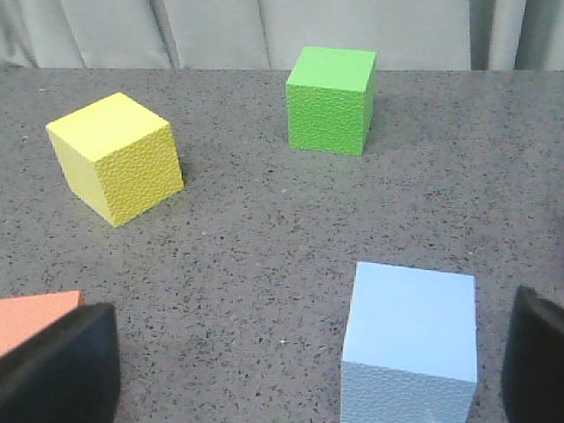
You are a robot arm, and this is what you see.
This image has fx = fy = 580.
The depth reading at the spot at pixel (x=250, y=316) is 359 mm.
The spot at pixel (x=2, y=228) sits 429 mm from the camera.
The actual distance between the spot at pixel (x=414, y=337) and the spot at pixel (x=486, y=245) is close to 147 mm.
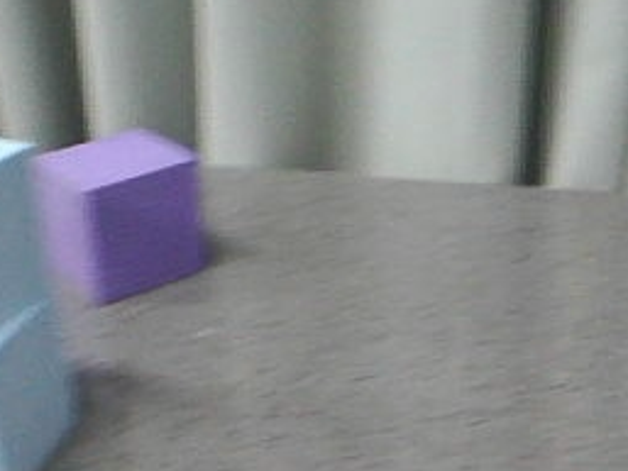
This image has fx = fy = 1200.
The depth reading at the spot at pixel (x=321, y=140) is 746 mm.
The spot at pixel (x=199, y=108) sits 779 mm from the camera.
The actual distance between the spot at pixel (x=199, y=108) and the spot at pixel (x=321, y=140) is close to 88 mm.
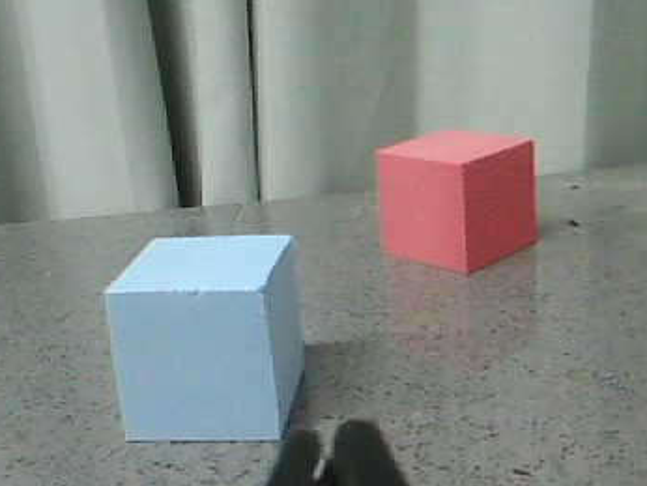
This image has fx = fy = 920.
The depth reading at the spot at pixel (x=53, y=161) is 654 mm.
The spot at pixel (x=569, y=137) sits 634 mm from the camera.
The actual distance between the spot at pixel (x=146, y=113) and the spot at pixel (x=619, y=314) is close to 357 mm.
